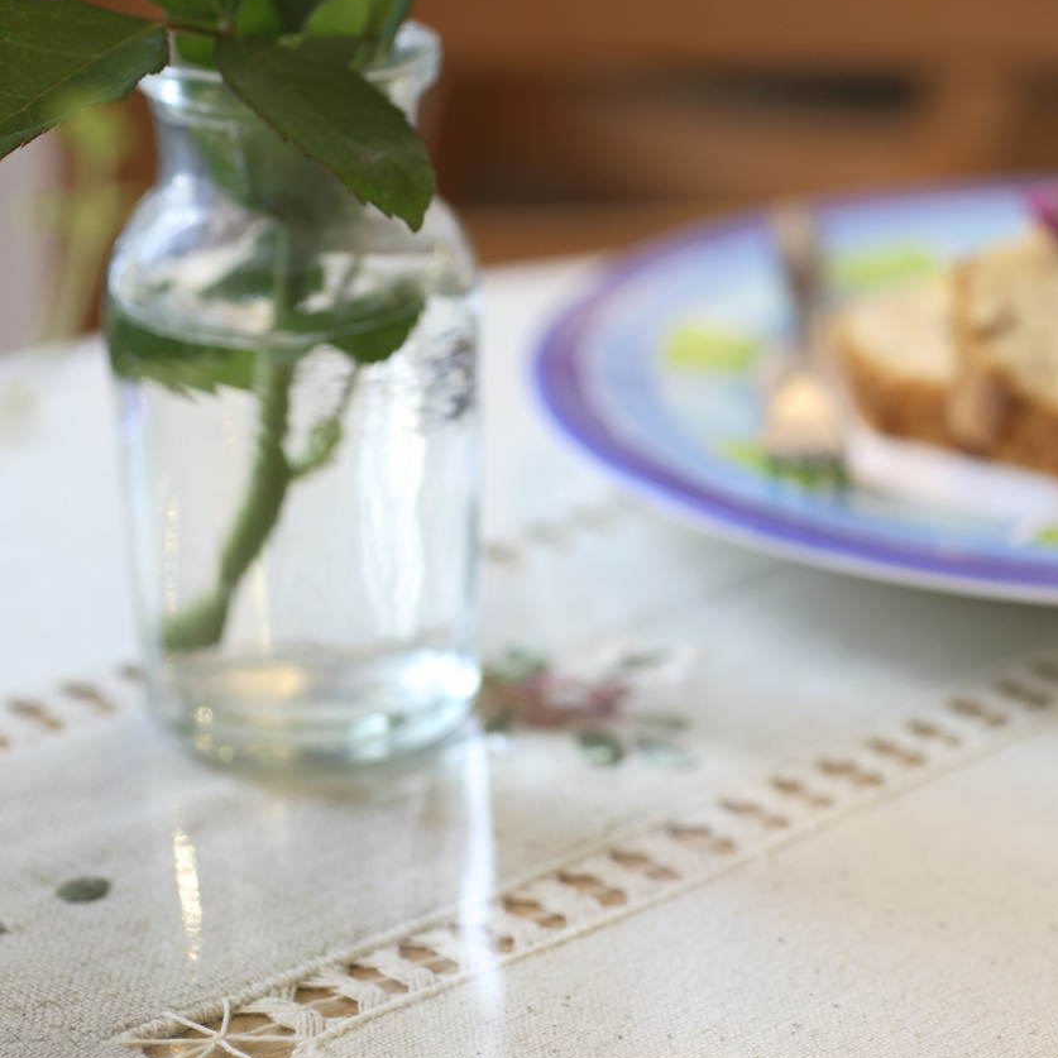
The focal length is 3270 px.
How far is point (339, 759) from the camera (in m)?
0.51
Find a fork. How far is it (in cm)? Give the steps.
Position in the image: (802, 355)
Edges: (795, 197), (807, 472)
Apparent size = √((807 - 795)² + (472 - 197)²) = 275 px
Physical size ≈ 5.4 cm
Distance = focal length × physical size / apparent size = 3270 × 5.4 / 275 = 64.2 cm
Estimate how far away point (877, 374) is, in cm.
65.4
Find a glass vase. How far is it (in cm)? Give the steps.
Position in the image: (297, 440)
Edges: (216, 72), (331, 759)
Apparent size = √((331 - 216)² + (759 - 72)²) = 697 px
Physical size ≈ 10.8 cm
Distance = focal length × physical size / apparent size = 3270 × 10.8 / 697 = 50.7 cm
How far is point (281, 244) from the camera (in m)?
0.50
